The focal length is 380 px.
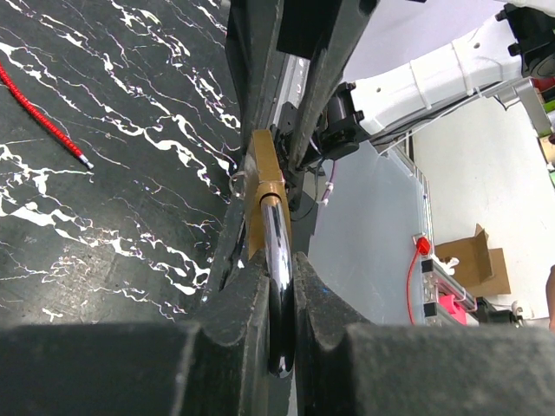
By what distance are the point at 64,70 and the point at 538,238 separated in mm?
2505

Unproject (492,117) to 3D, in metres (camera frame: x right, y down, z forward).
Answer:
(1.628, -0.687, 2.787)

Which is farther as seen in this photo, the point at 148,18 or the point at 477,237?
the point at 477,237

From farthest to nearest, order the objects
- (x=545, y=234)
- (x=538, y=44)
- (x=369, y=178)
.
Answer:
1. (x=545, y=234)
2. (x=369, y=178)
3. (x=538, y=44)

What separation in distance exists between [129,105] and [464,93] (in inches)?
15.80

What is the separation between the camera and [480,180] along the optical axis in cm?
256.6

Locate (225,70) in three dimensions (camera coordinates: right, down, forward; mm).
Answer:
(-79, -207, 567)

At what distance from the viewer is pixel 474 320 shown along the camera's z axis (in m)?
0.991

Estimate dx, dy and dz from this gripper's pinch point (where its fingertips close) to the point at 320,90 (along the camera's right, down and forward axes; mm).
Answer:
(20, -77, 36)

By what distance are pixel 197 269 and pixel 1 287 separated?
17.9 centimetres

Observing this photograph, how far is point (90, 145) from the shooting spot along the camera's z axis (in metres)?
0.375

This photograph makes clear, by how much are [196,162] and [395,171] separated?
614 mm

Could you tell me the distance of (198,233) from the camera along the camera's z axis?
17.17 inches

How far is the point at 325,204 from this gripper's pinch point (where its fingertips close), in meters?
0.505

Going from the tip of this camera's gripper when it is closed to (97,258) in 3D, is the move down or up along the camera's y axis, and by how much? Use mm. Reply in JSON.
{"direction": "down", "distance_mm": 27}

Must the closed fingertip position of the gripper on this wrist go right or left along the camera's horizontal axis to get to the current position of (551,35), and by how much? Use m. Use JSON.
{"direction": "right", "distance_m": 0.285}

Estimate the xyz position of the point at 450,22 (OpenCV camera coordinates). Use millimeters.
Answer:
(320, -343, 681)

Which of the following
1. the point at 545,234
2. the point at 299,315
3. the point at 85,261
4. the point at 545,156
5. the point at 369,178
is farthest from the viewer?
the point at 545,156

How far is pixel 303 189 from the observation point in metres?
0.616

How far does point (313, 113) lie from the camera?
193 millimetres

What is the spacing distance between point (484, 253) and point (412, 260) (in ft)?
4.938

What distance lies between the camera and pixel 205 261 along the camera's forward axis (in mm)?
431

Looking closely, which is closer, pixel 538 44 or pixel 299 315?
pixel 299 315

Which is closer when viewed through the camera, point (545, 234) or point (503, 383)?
point (503, 383)

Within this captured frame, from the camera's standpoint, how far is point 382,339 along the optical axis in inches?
1.29

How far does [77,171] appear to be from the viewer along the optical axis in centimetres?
35.8

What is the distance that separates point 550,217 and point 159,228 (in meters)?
2.480
